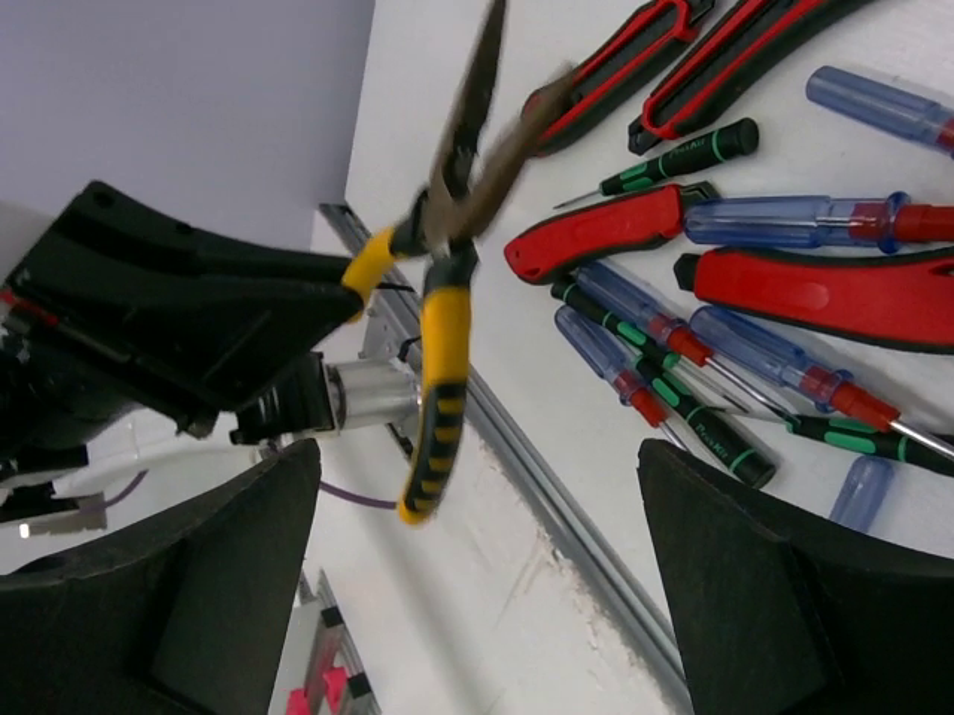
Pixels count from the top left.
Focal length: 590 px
If every pixel's x is replaced by image width minus x, does the yellow-handled pliers at x=452, y=215 then sit to the right or left of the matching screwdriver at x=731, y=142?

Right.

For the matching screwdriver at x=731, y=142 to have a larger x coordinate than the yellow-handled pliers at x=452, y=215, which way must the x-axis increase across the image: right or left?

Right.

